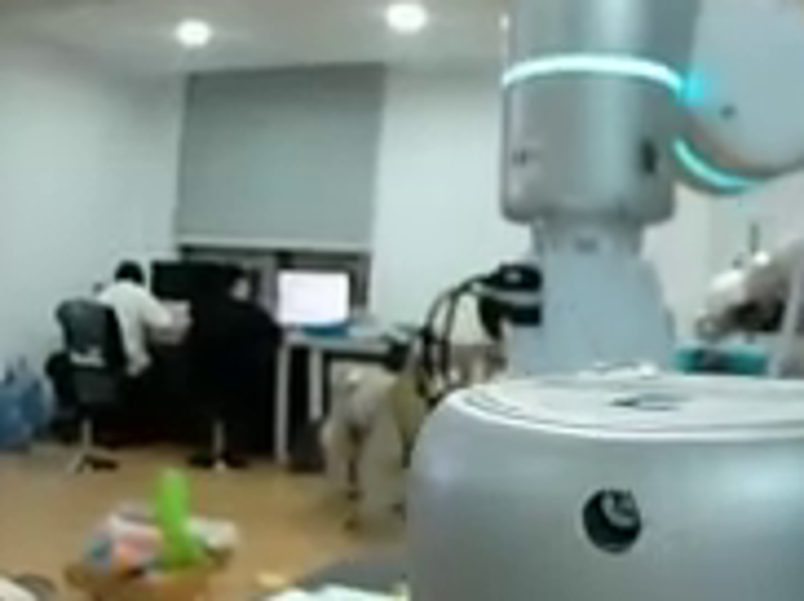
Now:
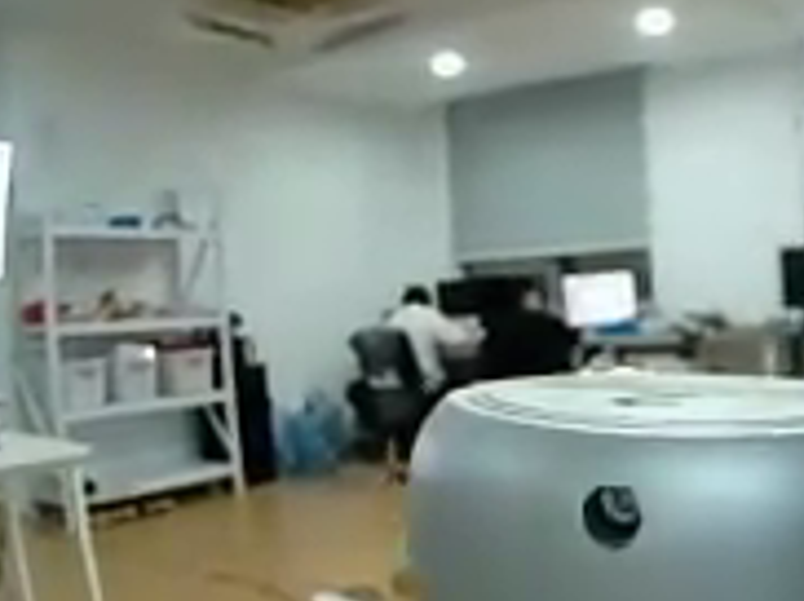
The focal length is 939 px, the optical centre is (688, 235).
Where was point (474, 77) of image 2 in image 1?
[219, 50]
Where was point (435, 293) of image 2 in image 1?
[148, 273]
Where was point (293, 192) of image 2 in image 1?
[20, 144]
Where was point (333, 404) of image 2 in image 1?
[33, 376]
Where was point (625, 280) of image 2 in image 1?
[340, 283]
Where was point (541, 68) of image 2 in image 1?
[286, 50]
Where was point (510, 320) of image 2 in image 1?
[218, 309]
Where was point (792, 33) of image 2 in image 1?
hidden
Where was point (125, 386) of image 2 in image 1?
out of view
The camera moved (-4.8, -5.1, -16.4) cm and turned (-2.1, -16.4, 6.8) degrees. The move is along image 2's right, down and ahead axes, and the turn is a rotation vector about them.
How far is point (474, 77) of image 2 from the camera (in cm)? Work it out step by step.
In image 1: (219, 50)
Lens distortion: too large to triangulate
Estimated depth ~ 566.7 cm
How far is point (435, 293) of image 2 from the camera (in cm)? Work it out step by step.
In image 1: (148, 273)
Lens distortion: too large to triangulate
Estimated depth ~ 575.1 cm
